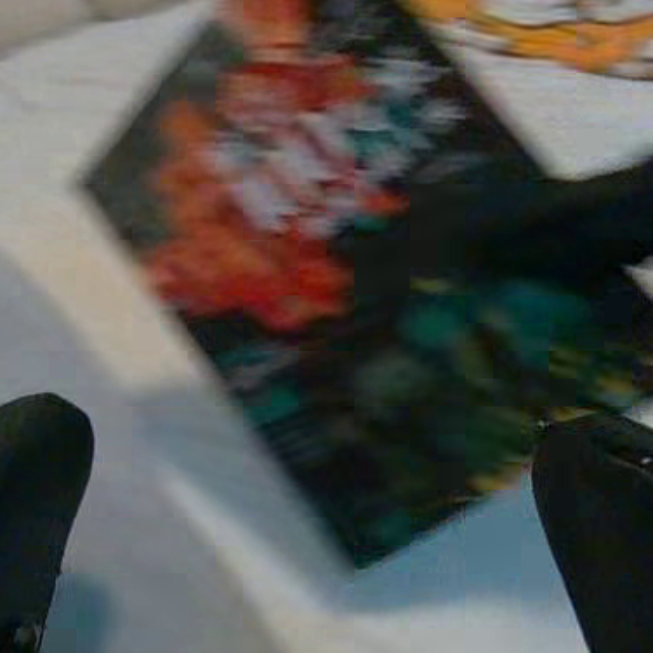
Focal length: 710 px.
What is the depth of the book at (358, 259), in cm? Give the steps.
True size ≈ 14.4 cm
Edge pixels: (213, 365), (518, 143)
Size in pixels = √((518 - 213)² + (365 - 143)²) = 377 px
Distance = focal length × true size / size in pixels = 710 × 14.4 / 377 = 27.1 cm
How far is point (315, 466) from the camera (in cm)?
29.1
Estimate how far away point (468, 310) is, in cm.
25.2
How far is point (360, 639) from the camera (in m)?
0.282
